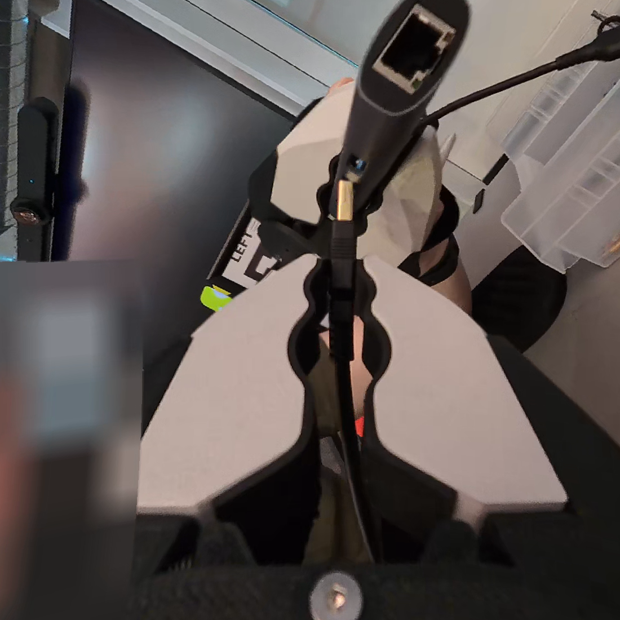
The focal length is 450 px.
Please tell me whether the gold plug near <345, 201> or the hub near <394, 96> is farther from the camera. Probably the gold plug.
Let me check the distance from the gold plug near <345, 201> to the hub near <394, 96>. 5.2 centimetres
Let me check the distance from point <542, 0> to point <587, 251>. 259.0 centimetres
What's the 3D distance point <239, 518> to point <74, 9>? Just about 175.3 centimetres.
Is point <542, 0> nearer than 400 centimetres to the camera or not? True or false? true
